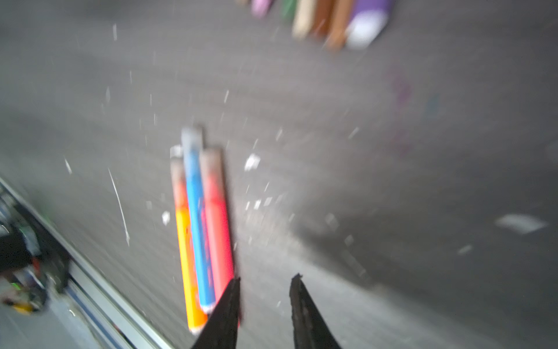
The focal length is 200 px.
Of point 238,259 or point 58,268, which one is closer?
point 238,259

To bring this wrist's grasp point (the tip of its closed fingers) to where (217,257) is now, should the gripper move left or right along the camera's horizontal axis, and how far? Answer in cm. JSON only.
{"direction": "left", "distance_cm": 3.6}

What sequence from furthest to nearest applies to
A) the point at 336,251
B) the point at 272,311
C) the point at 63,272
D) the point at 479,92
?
the point at 63,272 > the point at 272,311 > the point at 336,251 > the point at 479,92

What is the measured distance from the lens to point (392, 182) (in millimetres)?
104

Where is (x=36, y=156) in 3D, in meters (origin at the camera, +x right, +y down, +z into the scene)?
(-0.355, -0.029, 0.299)

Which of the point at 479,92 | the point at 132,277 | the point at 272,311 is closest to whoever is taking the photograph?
the point at 479,92

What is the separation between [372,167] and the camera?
0.107 metres

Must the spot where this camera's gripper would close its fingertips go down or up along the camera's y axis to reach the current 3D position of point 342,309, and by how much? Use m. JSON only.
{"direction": "down", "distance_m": 0.027}

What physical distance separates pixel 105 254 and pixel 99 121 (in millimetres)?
148

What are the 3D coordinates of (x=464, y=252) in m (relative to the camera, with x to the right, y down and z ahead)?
(0.095, 0.034, 0.094)

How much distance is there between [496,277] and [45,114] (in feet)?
1.555

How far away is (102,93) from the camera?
0.210 m

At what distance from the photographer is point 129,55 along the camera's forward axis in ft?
0.607

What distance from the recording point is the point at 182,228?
0.515ft

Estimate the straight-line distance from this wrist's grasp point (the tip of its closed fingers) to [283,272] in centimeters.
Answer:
4.5

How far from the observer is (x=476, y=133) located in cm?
8.9

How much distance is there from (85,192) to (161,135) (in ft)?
0.519

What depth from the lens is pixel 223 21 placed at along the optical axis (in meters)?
0.139

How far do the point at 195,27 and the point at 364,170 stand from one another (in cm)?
15.7

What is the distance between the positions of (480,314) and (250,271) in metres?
0.128

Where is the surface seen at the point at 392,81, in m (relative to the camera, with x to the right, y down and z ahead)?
(0.064, -0.046, 0.100)

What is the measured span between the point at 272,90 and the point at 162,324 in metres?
0.237

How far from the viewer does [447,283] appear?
0.098 m

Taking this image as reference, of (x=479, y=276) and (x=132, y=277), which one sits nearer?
(x=479, y=276)

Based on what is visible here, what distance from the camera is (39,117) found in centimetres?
28.2

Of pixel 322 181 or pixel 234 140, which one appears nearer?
pixel 322 181

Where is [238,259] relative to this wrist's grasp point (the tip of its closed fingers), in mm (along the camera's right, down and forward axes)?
(-22, 10, 58)
